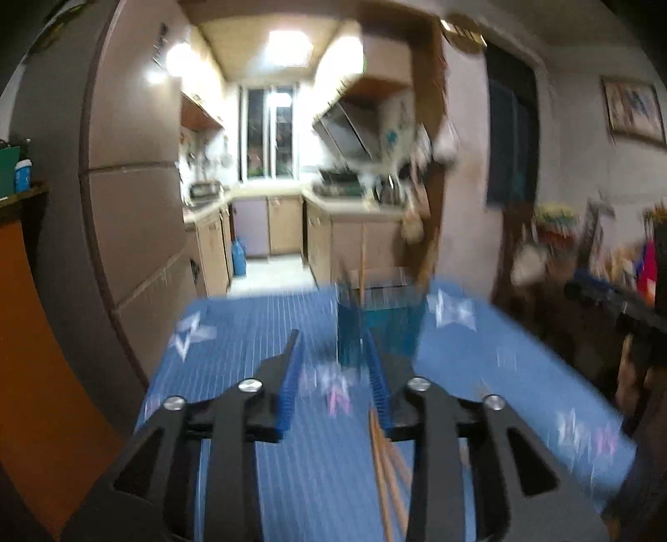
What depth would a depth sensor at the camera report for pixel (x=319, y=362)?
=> 1.4 ft
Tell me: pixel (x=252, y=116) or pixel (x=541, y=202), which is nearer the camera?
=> Pixel (x=541, y=202)
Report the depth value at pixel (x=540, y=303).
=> 4.2 ft
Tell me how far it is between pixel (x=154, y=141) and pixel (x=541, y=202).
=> 8.6 ft
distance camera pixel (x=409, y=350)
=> 1.4 ft
